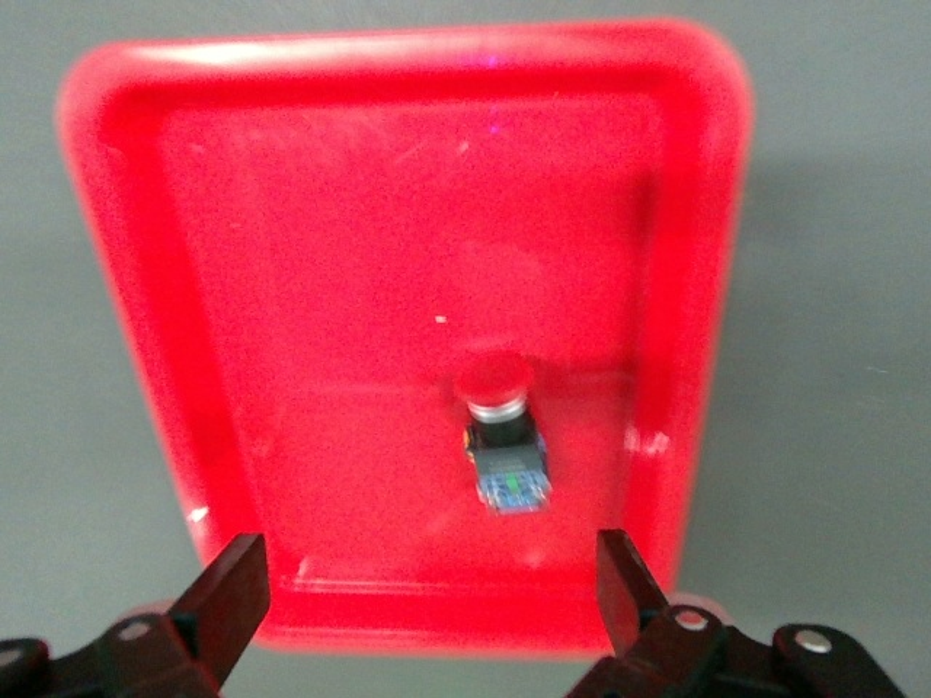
(1) lateral offset of the red tray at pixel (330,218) from the gripper fingers?
[A] left 0.054m [B] right 0.054m
Solution: A
(2) How far in front of the end effector tip, along its axis, is the red tray?
[A] 0.252m [B] 0.070m [C] 0.164m [D] 0.107m
Solution: D
